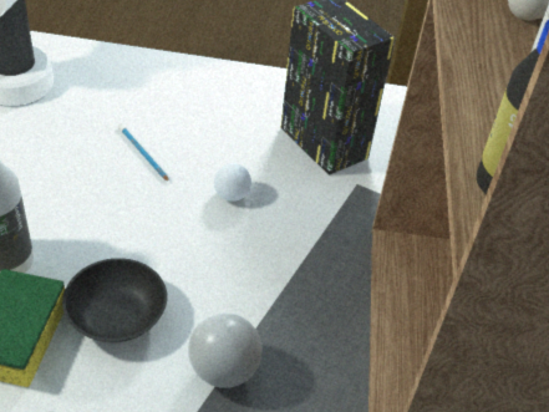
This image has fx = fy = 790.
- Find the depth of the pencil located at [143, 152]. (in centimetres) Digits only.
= 92.8
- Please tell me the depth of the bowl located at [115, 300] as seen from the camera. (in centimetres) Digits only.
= 77.5
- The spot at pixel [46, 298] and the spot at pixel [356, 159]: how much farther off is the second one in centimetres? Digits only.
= 21.6
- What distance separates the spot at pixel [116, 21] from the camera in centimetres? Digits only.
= 276.3
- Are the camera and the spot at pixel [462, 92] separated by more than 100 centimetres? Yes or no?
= No.
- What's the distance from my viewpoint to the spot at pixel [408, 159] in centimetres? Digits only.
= 79.2
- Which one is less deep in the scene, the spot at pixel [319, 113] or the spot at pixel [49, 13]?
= spot at pixel [319, 113]
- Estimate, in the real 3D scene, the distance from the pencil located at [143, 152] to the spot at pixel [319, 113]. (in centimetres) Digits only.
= 21.2
